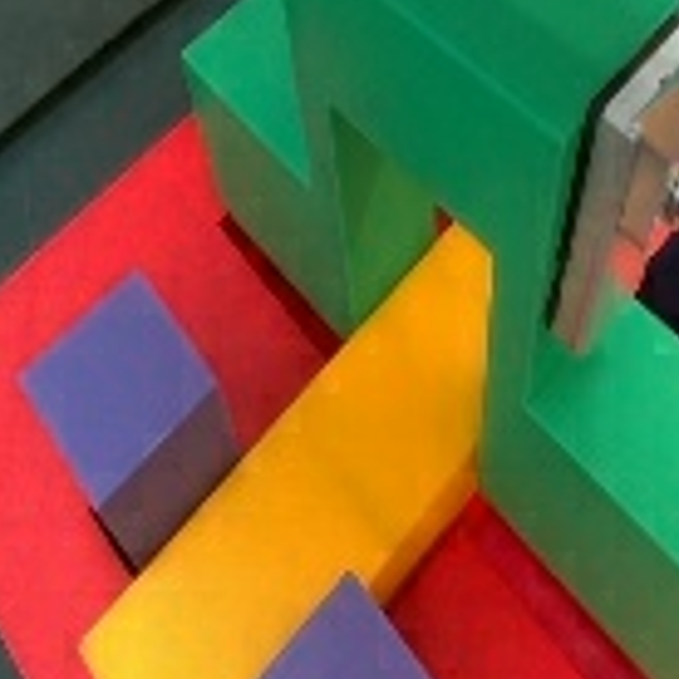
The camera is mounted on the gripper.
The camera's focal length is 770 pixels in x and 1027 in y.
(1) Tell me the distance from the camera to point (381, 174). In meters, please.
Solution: 0.176m.
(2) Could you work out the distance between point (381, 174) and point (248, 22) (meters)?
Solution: 0.055m.
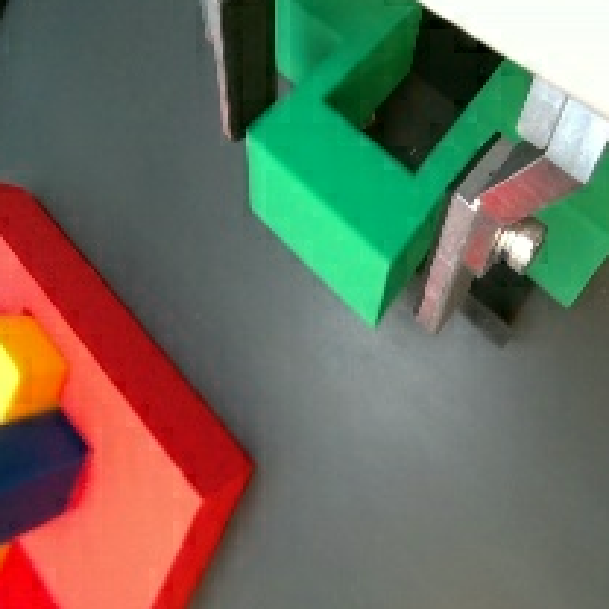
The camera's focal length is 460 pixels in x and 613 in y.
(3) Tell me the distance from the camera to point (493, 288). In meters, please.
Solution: 0.209m.
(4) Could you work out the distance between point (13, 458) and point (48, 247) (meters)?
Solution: 0.117m.
